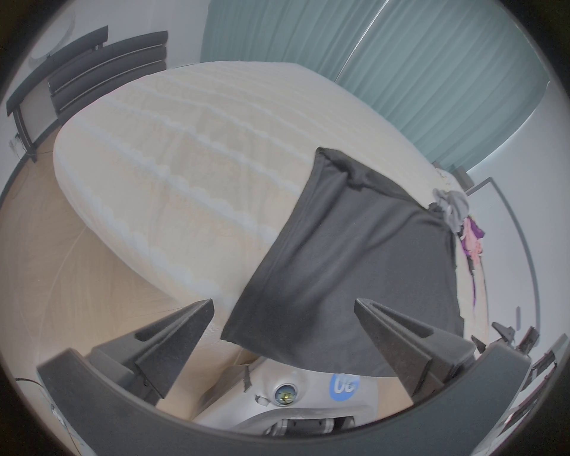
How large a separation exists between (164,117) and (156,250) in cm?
21.5

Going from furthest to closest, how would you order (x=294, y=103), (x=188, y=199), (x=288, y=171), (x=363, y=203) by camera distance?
(x=294, y=103), (x=363, y=203), (x=288, y=171), (x=188, y=199)

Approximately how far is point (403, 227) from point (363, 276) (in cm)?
17.2

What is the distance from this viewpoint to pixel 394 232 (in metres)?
0.239

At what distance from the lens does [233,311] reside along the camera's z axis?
12.2cm

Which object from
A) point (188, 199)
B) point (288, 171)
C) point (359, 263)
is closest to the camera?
point (188, 199)

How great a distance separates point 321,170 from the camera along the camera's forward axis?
22.7cm

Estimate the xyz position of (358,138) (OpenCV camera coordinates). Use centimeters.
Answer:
(20.8, -25.1, 36.9)

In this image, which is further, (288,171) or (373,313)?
(288,171)

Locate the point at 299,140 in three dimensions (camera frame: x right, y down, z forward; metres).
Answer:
(0.026, -0.157, 0.252)

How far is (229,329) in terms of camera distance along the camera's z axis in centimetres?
12.1

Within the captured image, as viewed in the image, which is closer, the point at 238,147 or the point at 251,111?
the point at 238,147

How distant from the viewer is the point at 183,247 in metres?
0.126

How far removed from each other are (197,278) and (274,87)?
0.505m

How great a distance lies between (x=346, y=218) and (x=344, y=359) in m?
0.180

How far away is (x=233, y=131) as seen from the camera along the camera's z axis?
0.204m

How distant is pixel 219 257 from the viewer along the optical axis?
0.134 m

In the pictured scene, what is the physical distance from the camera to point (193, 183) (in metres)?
0.151

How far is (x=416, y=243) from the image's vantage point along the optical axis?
0.260 m

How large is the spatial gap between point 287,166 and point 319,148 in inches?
3.42

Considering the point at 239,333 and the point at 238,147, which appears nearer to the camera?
the point at 239,333

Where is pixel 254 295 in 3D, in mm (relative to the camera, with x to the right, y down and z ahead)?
(-27, 60, 130)

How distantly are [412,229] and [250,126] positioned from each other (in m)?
0.378
